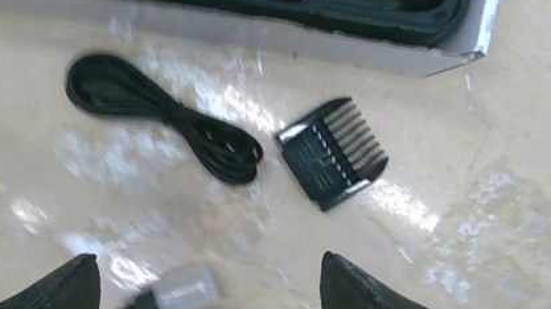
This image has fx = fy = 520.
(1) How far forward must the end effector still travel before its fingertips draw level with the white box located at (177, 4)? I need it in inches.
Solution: 4.8 inches
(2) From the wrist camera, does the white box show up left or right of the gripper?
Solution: left
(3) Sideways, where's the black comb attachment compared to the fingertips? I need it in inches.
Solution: right 2.5 inches
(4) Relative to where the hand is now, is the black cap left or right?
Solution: left
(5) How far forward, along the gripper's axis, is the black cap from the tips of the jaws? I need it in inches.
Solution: 2.2 inches
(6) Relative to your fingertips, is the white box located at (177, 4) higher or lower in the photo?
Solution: higher
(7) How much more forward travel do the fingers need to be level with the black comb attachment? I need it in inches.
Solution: 4.4 inches
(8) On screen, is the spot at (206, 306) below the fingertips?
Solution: yes
